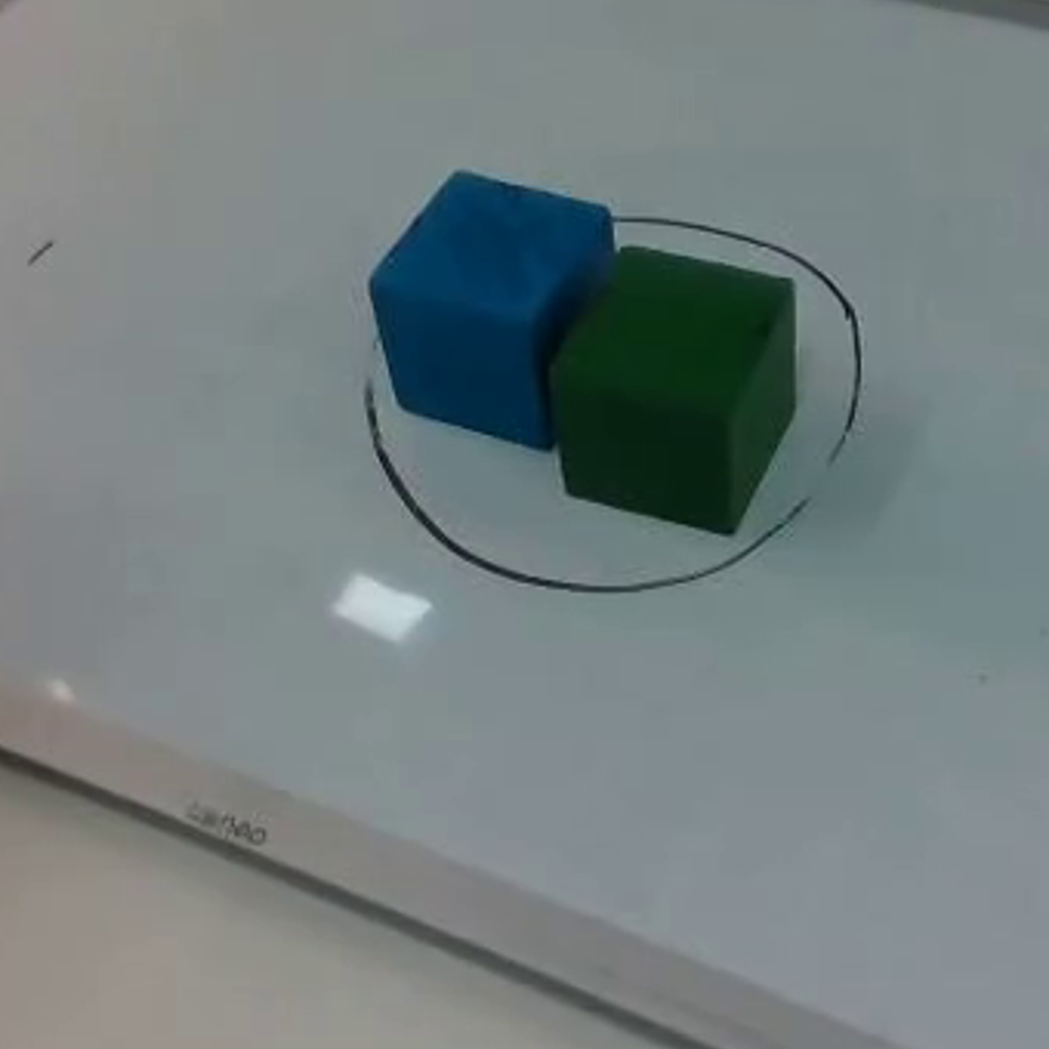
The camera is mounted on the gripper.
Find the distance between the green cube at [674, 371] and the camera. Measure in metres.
0.47 m

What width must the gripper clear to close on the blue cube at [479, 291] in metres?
0.05 m

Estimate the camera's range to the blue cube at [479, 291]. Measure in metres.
0.49 m

